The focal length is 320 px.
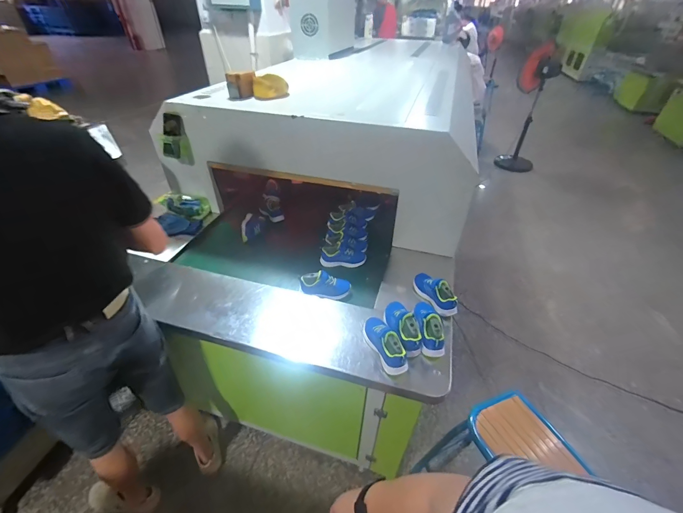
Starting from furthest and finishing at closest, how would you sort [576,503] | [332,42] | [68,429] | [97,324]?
1. [332,42]
2. [68,429]
3. [97,324]
4. [576,503]

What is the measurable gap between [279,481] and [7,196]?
1.250 metres

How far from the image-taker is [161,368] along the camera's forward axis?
914 mm

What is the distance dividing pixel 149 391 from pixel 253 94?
108.4 cm

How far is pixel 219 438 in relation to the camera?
1336 mm

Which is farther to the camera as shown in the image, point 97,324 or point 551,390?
point 551,390

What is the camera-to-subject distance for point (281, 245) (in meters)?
1.276

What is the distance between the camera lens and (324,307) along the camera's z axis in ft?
3.313

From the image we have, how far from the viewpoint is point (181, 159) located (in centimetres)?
126.7

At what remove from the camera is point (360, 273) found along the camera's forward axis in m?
1.178

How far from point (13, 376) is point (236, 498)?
901mm

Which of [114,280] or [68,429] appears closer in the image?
[114,280]

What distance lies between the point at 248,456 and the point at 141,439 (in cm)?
46.8

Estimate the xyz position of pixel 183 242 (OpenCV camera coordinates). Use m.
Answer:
(-0.637, -0.057, 1.282)

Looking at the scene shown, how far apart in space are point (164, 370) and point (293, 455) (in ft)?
2.250

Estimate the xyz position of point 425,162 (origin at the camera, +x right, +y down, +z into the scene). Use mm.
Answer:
(278, -311, 1052)

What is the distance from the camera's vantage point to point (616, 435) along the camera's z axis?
4.245 ft

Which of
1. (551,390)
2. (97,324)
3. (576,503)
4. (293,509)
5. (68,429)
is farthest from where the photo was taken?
(551,390)

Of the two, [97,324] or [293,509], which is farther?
[293,509]

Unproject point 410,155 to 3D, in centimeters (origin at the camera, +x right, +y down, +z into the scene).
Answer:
(22.8, -33.6, 105.3)

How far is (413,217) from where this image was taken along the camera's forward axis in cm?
118.4

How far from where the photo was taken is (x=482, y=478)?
0.955 ft

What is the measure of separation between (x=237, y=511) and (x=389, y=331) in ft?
3.116
